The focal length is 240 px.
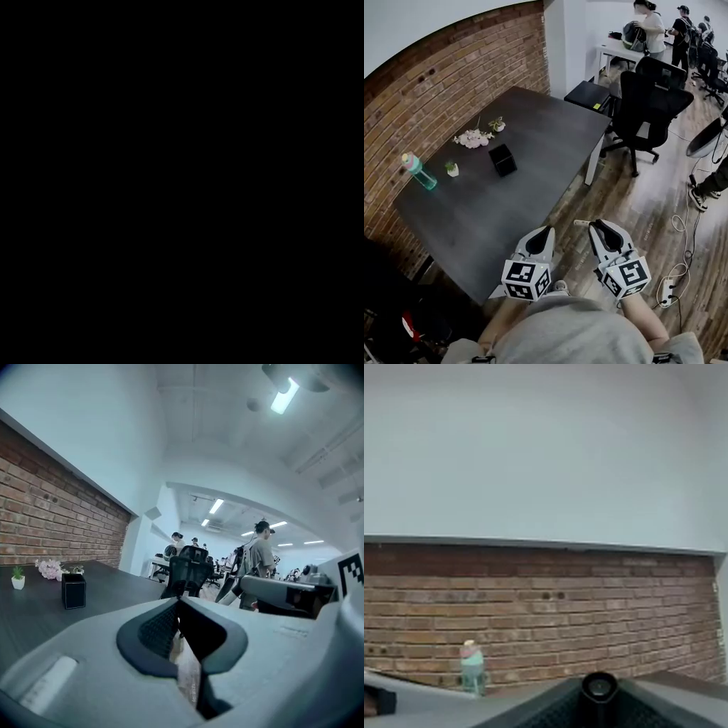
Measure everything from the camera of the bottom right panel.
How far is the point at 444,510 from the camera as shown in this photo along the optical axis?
1016mm

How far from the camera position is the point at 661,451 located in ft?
4.415

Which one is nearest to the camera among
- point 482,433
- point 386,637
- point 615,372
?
point 386,637

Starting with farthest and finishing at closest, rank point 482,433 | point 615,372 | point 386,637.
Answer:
point 615,372, point 482,433, point 386,637

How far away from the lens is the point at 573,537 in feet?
3.516

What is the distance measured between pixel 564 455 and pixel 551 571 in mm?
593

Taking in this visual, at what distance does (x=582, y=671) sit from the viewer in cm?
102.0

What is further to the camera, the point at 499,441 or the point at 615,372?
the point at 615,372

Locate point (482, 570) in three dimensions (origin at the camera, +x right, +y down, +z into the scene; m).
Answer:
(-0.292, 0.108, 1.101)

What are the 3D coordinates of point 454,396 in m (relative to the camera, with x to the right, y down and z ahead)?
(-0.525, -0.805, 1.203)

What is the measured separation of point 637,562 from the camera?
4.047 ft

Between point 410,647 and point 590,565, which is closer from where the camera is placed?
point 410,647

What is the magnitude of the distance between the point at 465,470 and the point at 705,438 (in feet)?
5.403

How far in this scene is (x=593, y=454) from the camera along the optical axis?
4.053ft

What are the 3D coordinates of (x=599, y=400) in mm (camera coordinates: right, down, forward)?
(306, -934, 1379)

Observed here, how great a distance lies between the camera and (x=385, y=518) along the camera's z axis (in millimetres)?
965

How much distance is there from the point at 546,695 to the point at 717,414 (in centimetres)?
210.9

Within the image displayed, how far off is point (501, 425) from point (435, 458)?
36.4 centimetres

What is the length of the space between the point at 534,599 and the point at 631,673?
62.1cm

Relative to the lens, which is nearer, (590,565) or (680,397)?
(590,565)

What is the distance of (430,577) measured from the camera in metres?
1.056

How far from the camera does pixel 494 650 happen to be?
1003 millimetres

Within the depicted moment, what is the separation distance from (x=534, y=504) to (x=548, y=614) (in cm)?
50.7
